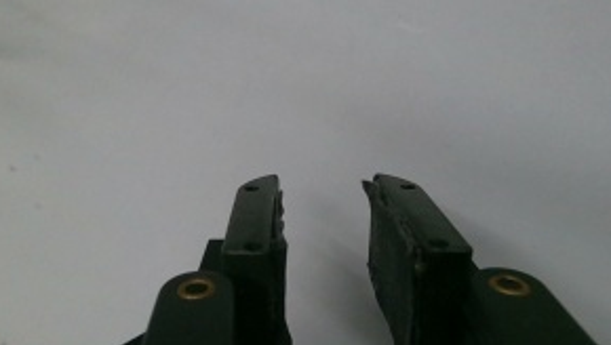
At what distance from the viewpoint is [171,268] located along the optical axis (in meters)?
0.13

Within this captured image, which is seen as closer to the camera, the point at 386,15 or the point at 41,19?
the point at 386,15

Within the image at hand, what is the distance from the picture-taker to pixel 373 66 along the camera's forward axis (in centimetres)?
15.7

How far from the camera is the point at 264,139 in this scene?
0.15m

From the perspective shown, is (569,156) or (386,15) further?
(386,15)

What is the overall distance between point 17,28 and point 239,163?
0.435 ft

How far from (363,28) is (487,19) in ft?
0.14

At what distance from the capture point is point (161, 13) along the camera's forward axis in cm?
18.7

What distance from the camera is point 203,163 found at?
0.489 feet

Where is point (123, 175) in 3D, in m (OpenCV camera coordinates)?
(-0.062, 0.001, 0.152)

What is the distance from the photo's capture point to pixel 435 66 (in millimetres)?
153

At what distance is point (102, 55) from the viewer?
7.13 inches

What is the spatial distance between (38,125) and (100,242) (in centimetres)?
6.1

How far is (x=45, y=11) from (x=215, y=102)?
0.10 metres

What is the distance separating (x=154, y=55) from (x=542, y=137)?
138 millimetres

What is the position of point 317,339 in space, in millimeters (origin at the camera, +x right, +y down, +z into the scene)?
(3, 43, 118)

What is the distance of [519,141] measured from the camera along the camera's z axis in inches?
5.33

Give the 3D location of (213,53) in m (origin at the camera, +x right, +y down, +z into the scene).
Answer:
(-0.035, -0.045, 0.171)

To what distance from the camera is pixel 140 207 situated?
0.478 ft

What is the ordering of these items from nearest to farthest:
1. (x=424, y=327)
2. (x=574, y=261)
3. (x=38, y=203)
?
(x=424, y=327) → (x=574, y=261) → (x=38, y=203)

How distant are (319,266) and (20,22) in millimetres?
177

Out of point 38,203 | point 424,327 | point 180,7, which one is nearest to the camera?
point 424,327

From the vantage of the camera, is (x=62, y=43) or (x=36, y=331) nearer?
(x=36, y=331)
